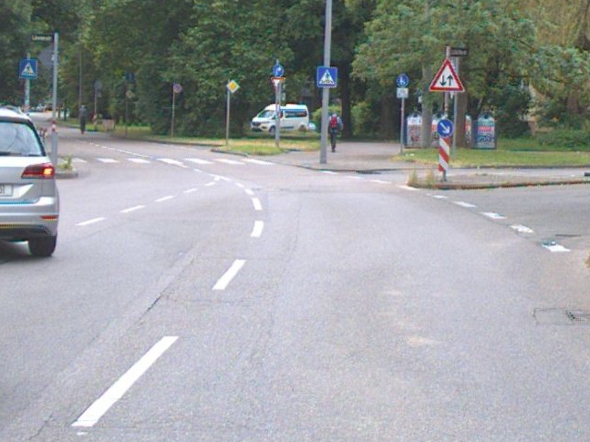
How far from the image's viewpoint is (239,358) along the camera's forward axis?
31.8ft

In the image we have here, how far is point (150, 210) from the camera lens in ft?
79.8

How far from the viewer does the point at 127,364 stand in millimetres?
9518

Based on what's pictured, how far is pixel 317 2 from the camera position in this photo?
255 feet

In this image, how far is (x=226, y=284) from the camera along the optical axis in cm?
1395

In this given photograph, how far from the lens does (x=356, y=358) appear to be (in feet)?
31.5

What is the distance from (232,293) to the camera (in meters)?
13.4

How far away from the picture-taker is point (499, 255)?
17.0m
